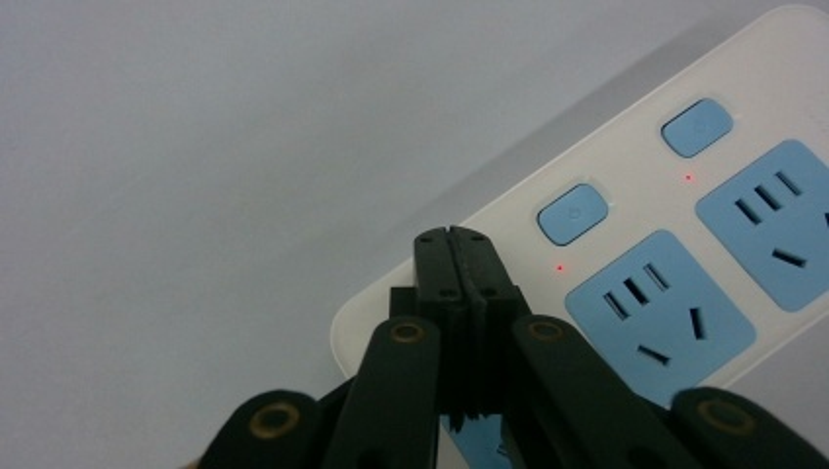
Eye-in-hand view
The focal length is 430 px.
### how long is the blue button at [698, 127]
17 millimetres

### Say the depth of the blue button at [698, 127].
115 millimetres

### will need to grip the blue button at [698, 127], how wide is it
12 millimetres

